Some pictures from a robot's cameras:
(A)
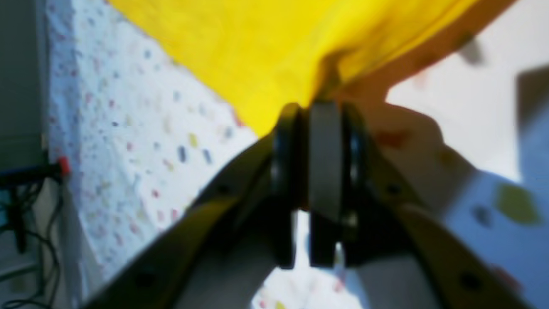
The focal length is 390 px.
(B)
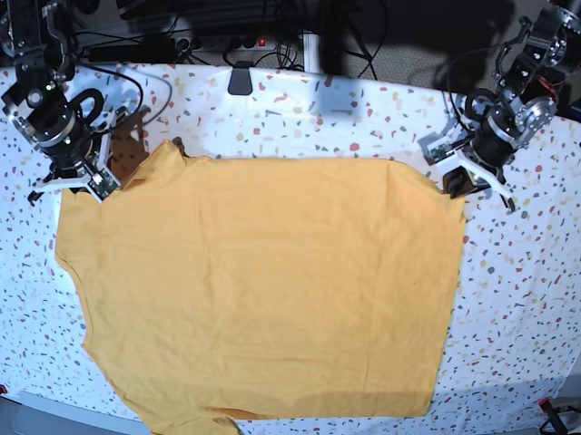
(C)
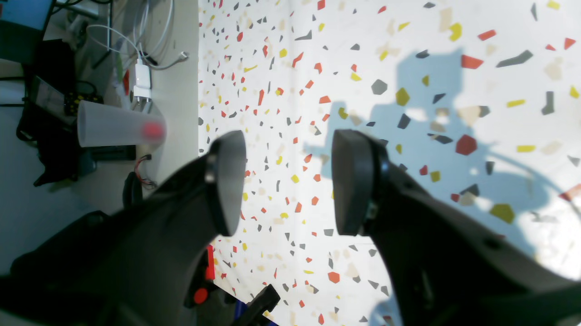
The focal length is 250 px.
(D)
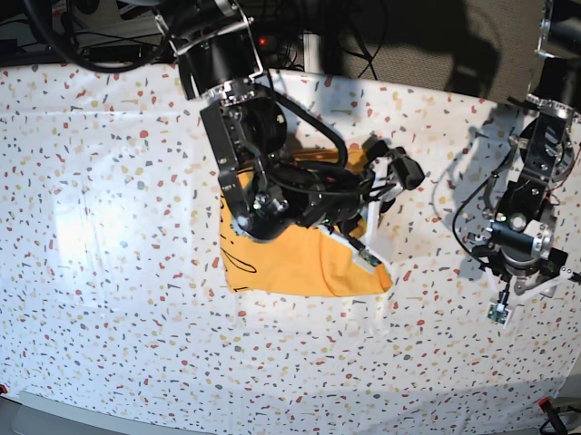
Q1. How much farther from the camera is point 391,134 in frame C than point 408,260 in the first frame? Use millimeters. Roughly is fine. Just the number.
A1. 147

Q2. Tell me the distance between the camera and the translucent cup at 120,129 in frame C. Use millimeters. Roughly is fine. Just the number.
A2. 475

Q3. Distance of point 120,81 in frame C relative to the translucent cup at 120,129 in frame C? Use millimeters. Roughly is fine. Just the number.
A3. 383

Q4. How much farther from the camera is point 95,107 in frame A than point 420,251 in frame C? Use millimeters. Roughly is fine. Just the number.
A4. 404

